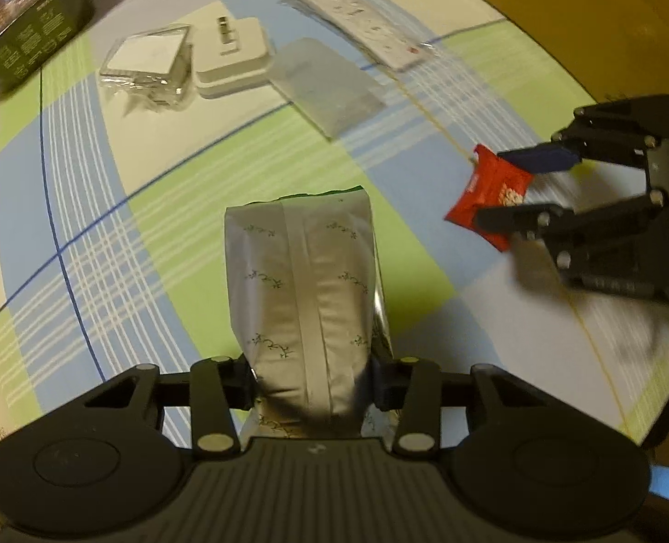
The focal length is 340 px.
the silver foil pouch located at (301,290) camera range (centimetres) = 11.6
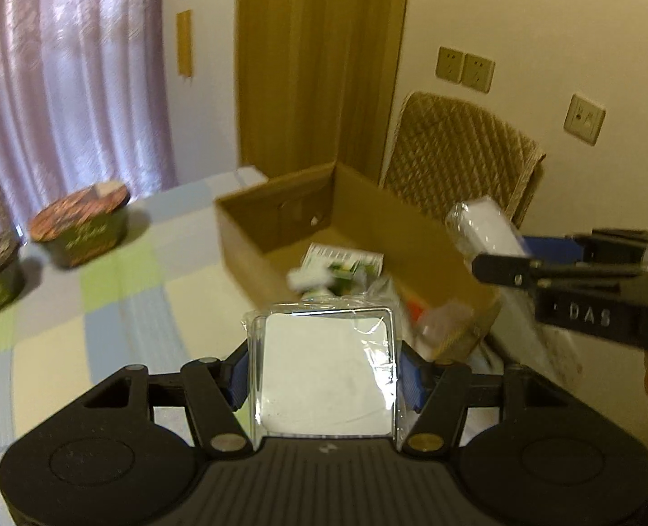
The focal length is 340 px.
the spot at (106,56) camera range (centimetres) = 93.7
